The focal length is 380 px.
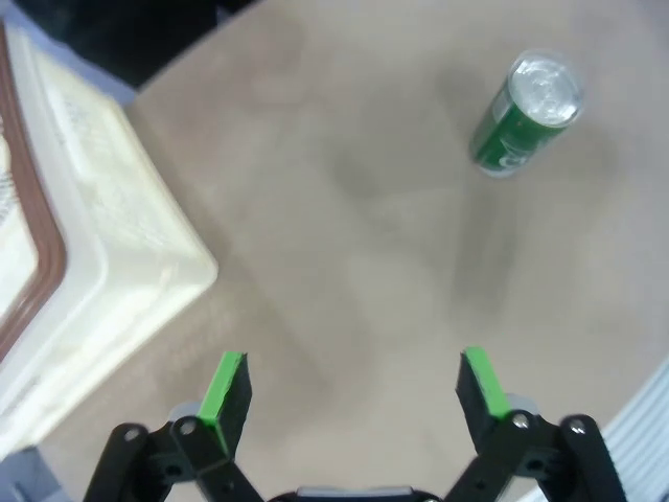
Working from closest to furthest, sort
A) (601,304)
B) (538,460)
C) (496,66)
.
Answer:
(538,460), (601,304), (496,66)

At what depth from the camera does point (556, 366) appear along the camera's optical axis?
30.4 centimetres

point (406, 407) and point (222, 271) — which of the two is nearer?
point (406, 407)

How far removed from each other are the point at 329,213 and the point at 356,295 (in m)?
0.075

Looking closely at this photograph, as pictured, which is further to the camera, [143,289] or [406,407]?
[406,407]

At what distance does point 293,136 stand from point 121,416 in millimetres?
344

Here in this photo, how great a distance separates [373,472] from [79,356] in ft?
0.909

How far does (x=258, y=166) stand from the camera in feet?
1.125

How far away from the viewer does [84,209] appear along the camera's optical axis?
0.579ft

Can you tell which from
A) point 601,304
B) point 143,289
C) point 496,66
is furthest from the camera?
point 496,66

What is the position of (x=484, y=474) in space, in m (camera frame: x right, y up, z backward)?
(0.035, -0.050, -0.073)

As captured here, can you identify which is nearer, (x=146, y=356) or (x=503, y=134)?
(x=503, y=134)

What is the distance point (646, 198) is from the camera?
302mm

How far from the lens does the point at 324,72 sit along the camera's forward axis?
0.343 meters

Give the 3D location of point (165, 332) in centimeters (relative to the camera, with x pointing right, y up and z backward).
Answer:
(-16.4, -7.3, -34.2)

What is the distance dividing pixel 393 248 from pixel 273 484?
0.840ft

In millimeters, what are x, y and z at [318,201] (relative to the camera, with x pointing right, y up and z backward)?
(-13, 50, -335)

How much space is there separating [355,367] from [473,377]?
0.708 feet

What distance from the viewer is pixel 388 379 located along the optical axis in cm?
32.0

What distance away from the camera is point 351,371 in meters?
0.324

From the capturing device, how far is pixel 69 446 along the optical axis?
0.346 metres

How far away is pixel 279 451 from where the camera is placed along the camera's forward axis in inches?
12.79

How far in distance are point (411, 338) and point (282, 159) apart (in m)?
0.198
